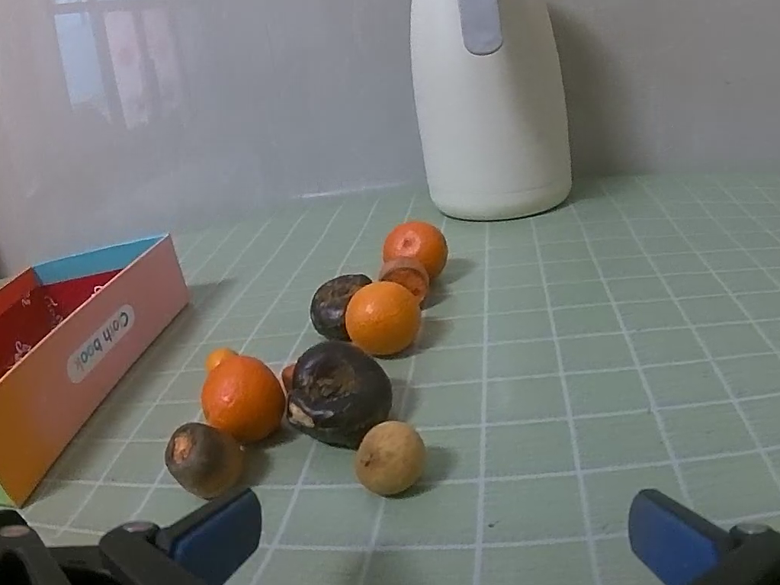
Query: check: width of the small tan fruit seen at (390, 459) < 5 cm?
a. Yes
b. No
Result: a
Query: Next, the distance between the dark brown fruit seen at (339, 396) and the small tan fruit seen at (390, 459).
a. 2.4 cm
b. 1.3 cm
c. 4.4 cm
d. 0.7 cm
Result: c
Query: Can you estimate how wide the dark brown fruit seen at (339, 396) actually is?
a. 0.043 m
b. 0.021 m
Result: a
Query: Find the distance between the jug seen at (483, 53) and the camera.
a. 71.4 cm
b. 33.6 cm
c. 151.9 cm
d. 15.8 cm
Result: b
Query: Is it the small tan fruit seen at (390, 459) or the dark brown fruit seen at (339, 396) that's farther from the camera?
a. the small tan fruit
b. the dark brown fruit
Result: b
